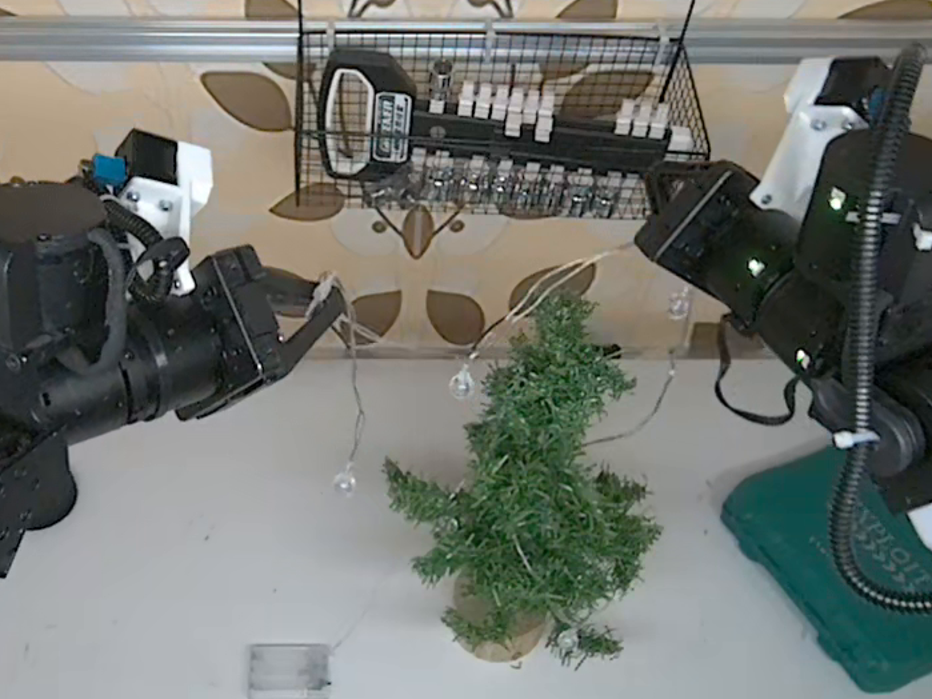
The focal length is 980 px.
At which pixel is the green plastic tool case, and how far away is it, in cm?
(775, 536), 101.4 cm
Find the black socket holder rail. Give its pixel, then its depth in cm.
(374, 118), 86.1 cm
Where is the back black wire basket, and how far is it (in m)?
(411, 102), 0.843 m
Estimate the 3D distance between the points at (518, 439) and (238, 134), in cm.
48.0
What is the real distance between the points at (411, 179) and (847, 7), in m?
0.450
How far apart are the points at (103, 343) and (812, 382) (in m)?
0.353
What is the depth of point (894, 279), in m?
0.446
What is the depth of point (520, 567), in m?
0.786
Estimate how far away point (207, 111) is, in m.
1.013
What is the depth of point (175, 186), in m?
0.515
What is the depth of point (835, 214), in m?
0.439
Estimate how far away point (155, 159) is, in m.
0.523
